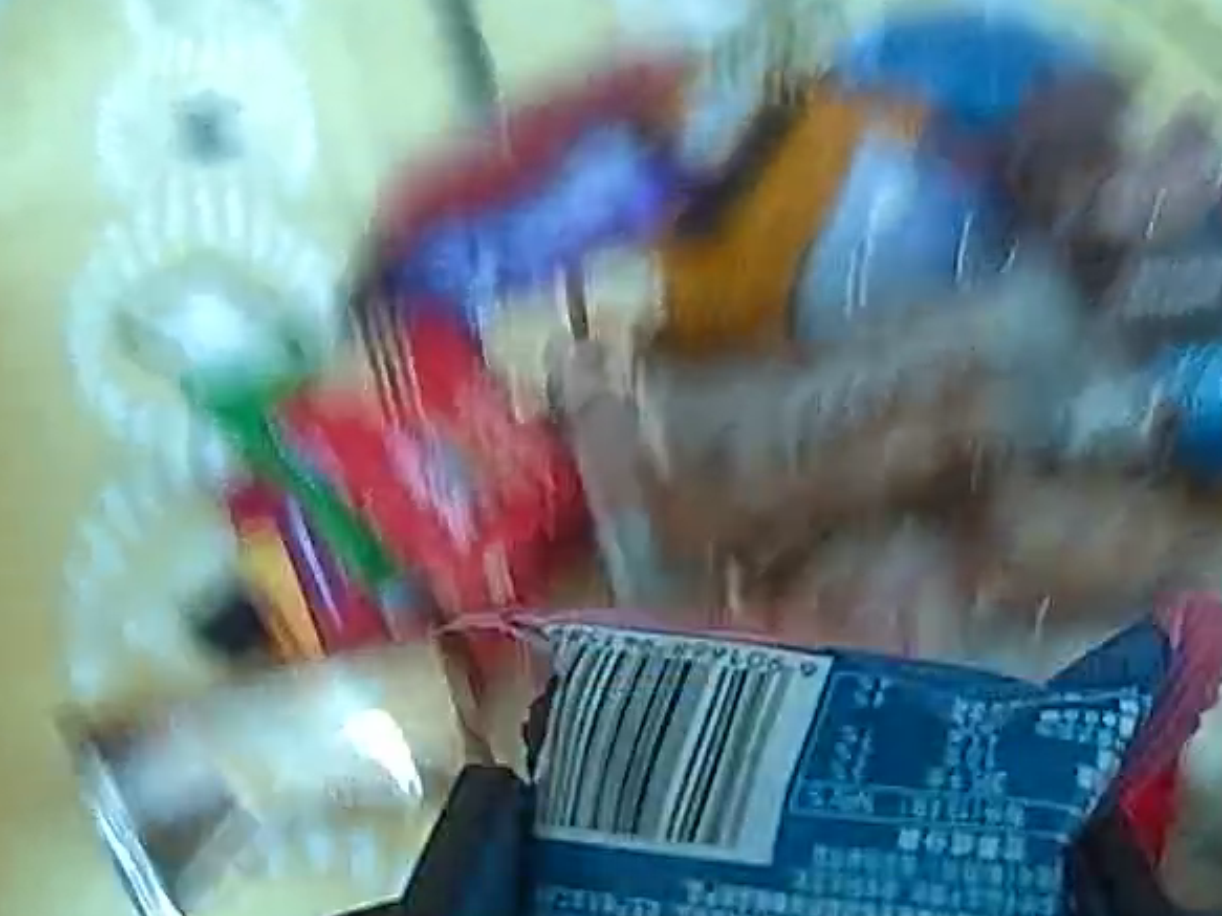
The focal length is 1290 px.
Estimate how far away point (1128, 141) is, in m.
0.29
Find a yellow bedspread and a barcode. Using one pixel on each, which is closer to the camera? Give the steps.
Yellow bedspread: at (149, 32), depth ≈ 39.7 cm
Barcode: at (673, 740), depth ≈ 10.2 cm
Depths: 10.2 < 39.7
Closer to the camera: barcode
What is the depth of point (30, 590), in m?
0.24
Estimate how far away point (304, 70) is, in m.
0.40
